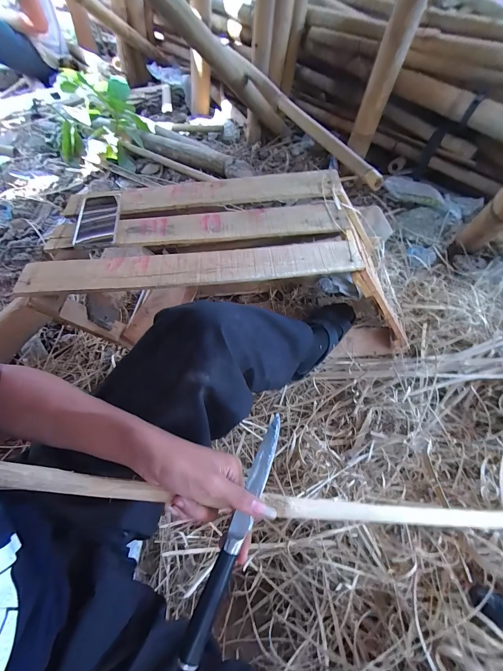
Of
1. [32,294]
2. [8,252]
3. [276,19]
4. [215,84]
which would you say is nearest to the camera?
[32,294]

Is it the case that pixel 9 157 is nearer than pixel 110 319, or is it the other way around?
pixel 110 319

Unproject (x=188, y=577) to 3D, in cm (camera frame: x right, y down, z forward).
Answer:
(-11.5, 45.0, 50.9)

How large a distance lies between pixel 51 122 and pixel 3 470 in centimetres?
157.1

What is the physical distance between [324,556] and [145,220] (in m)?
0.731

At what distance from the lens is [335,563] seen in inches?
19.26

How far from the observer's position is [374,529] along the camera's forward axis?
0.523 meters

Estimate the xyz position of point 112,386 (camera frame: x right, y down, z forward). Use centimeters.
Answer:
(-16.0, 6.0, 33.1)

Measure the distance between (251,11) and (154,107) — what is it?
56.8 cm

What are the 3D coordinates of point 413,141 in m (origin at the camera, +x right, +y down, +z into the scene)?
(0.615, -0.730, 1.135)

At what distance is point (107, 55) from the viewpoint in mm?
1713

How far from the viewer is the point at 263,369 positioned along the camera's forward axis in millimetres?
428

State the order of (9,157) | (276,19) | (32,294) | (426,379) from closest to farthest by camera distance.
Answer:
(32,294) < (426,379) < (276,19) < (9,157)

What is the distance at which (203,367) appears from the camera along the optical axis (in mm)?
303

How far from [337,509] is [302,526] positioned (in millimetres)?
282

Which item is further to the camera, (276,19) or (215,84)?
(215,84)

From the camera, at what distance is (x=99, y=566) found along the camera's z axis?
1.053 feet

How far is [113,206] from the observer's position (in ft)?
2.014

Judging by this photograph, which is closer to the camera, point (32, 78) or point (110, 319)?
point (110, 319)

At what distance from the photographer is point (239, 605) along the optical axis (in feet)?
1.634

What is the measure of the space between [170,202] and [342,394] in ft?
1.959

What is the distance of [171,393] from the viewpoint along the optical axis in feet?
1.000

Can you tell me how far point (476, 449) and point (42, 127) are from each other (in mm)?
1923
